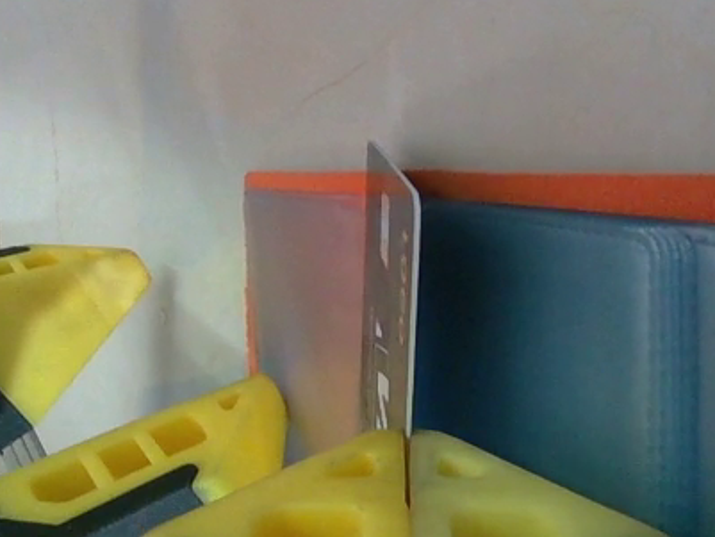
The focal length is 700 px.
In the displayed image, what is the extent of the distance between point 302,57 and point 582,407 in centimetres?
10.4

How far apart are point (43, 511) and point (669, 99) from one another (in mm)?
126

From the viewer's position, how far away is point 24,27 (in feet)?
1.370

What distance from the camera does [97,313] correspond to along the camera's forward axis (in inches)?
9.27

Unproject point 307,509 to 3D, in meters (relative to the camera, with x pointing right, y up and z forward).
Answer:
(-0.005, -0.025, 0.074)

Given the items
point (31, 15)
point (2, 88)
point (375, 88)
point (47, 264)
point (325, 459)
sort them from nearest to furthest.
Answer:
point (325, 459), point (375, 88), point (47, 264), point (31, 15), point (2, 88)

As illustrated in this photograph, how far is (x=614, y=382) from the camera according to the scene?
9.2cm

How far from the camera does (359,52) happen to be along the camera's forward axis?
14.3cm

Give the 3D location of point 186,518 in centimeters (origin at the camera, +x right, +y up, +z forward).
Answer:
(-1.7, -2.5, 7.3)

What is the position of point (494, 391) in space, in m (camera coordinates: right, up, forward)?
(0.022, -0.020, 0.113)

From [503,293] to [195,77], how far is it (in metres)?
0.143

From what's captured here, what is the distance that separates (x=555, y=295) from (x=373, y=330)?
41mm

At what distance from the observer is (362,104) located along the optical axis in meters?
0.144

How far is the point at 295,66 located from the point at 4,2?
0.384 m

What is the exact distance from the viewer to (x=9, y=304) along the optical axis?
0.219 m

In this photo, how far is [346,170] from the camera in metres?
0.151

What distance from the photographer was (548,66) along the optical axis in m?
0.103

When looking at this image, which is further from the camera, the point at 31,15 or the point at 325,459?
the point at 31,15

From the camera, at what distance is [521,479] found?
7.8cm

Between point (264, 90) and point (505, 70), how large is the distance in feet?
0.276

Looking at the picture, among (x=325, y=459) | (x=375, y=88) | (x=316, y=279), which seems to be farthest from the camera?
(x=316, y=279)

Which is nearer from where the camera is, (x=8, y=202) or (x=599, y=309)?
(x=599, y=309)

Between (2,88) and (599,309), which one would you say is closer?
(599,309)
